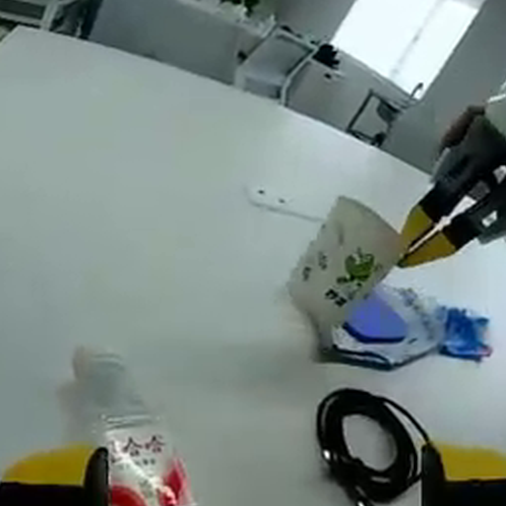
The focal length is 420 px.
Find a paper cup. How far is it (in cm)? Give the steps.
Position in the image: (353, 253)
Edges: (312, 242), (369, 290)
Size in the image = √((369 − 312)² + (290 − 242)²) = 75 px
Actual size ≈ 5.7 cm
Depth = focal length × actual size / size in the image = 420 × 5.7 / 75 = 31.9 cm
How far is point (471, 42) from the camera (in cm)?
270.2
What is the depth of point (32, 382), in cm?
23.0
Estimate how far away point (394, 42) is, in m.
3.533
